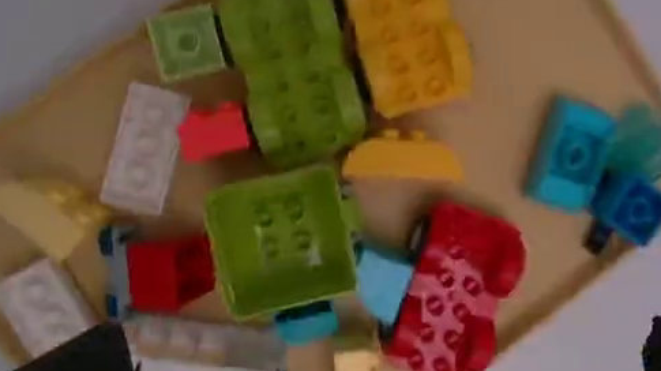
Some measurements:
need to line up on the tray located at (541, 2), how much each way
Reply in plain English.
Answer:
To center the tray on the tool axis, the gripper moves 8.9 cm right and 1.6 cm up.
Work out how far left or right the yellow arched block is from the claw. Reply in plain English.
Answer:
The lateral offset of the yellow arched block from the gripper fingertips is 0.7 cm right.
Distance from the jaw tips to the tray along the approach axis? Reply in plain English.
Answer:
Moving straight along its axis, the tool tip reaches the level of the tray after 25.0 cm.
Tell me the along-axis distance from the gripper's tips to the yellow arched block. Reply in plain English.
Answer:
Measured along the approach axis, the fingertips are short of the yellow arched block by 17.5 cm.
